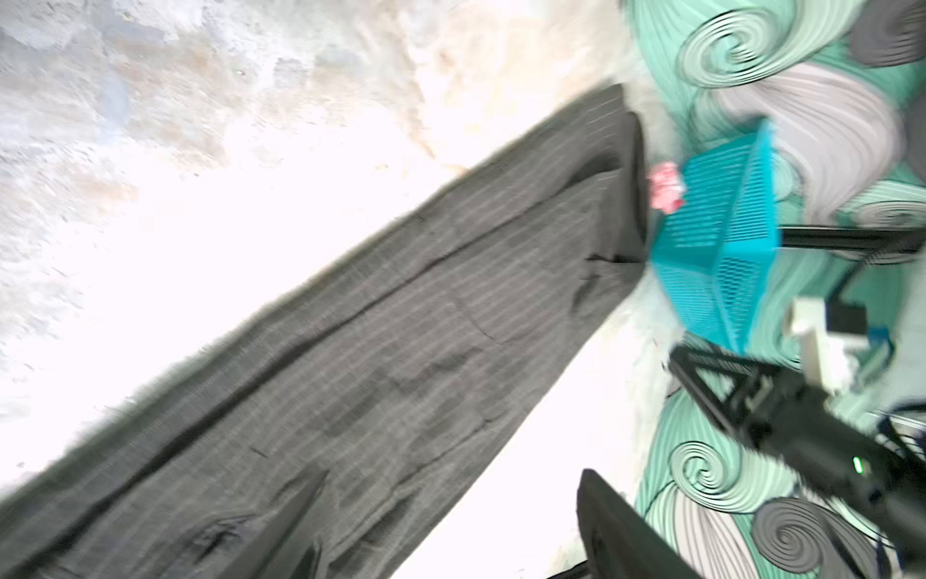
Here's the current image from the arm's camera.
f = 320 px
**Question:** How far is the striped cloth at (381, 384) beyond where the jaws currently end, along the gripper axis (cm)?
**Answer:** 14.2 cm

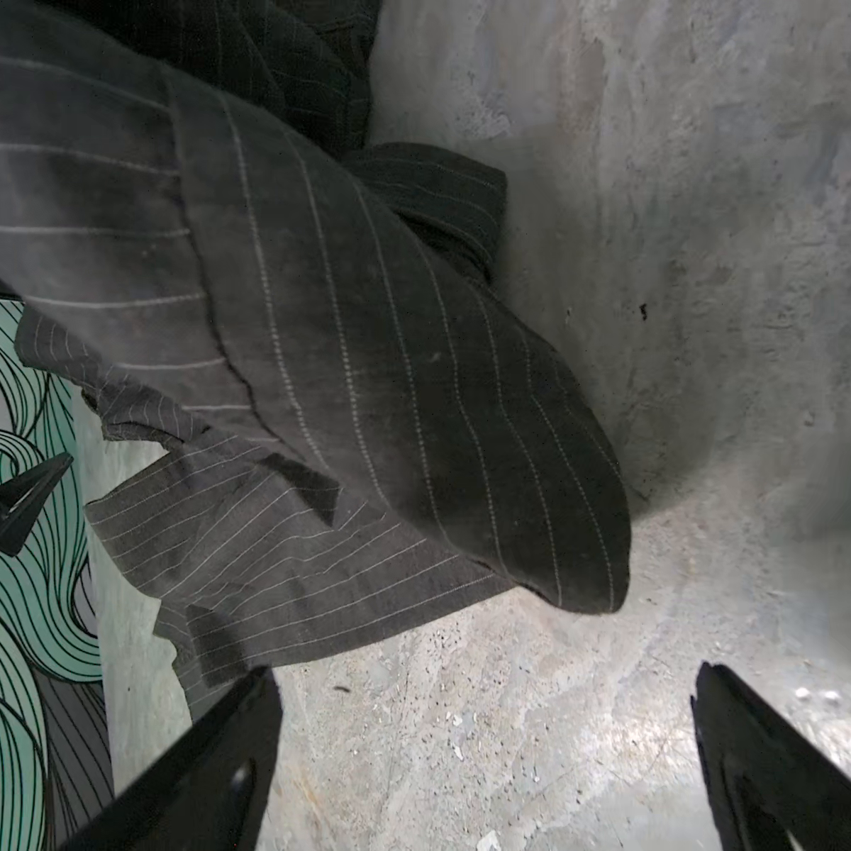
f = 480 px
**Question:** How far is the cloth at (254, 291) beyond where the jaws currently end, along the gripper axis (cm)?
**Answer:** 2.4 cm

